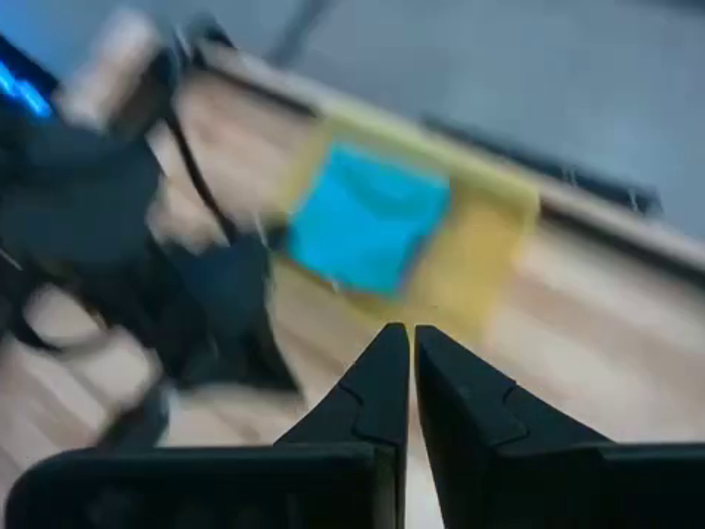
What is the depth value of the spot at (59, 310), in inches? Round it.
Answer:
25 inches
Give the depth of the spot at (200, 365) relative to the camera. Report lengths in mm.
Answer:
282 millimeters
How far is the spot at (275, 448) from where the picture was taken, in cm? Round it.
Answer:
4 centimeters
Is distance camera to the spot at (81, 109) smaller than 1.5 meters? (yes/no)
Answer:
yes
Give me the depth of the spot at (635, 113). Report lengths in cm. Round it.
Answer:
132 centimeters
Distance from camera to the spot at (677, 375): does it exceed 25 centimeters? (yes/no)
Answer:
yes
